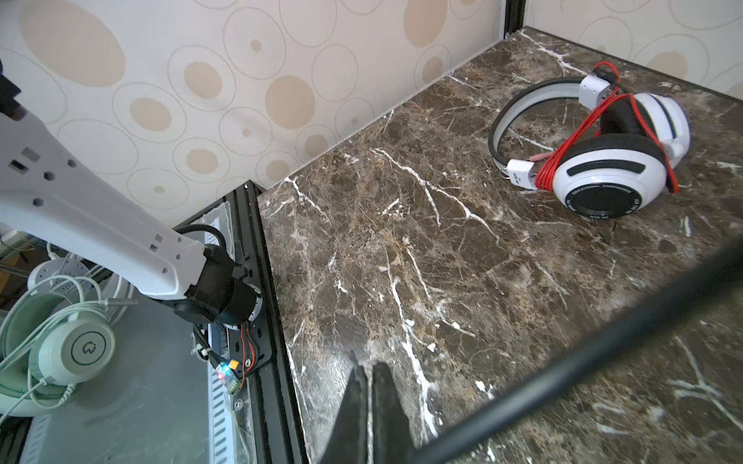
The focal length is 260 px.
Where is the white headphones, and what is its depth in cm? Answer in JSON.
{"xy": [607, 173], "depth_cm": 27.2}
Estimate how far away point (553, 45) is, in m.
0.523
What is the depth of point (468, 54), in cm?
65.0
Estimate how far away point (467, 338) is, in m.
0.316
